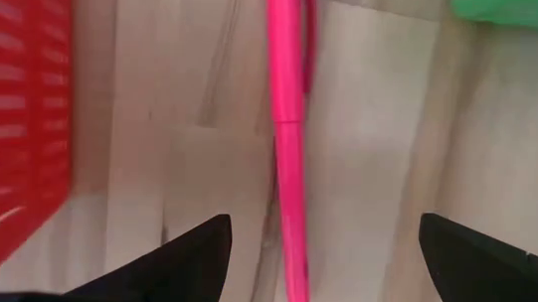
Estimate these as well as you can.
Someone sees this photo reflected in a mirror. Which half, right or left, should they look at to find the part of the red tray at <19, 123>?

right

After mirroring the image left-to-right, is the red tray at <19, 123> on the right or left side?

right

